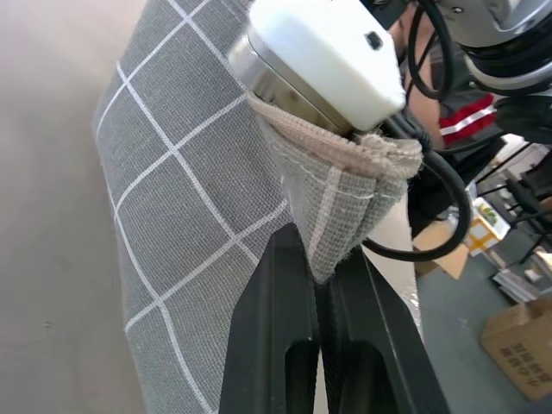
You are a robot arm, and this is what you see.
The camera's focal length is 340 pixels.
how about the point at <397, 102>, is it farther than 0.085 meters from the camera no
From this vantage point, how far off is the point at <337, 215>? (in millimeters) 63 millimeters
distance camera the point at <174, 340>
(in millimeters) 123 millimeters
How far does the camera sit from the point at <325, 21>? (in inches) 2.5 inches
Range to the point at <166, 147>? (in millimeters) 143 millimeters
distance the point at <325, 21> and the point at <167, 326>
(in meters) 0.113 meters
